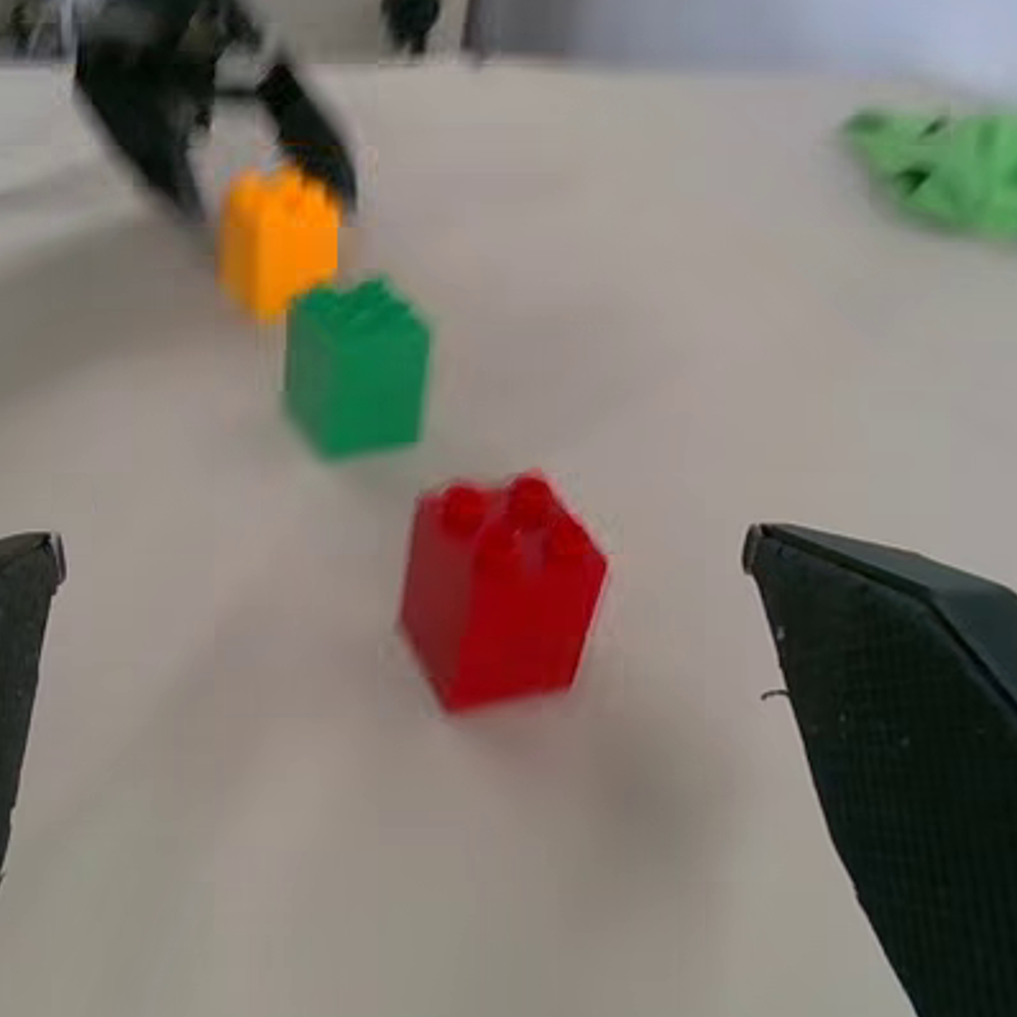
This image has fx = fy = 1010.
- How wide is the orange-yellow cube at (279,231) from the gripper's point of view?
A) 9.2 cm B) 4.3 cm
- B
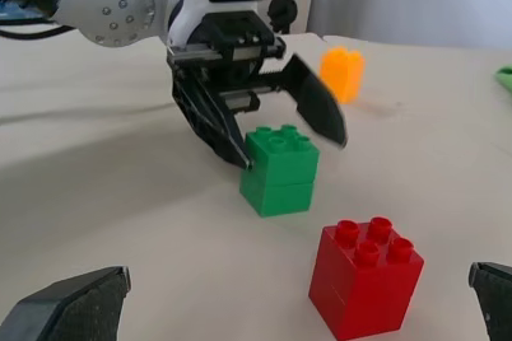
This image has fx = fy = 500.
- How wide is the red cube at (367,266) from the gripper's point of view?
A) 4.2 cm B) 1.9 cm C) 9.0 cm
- A
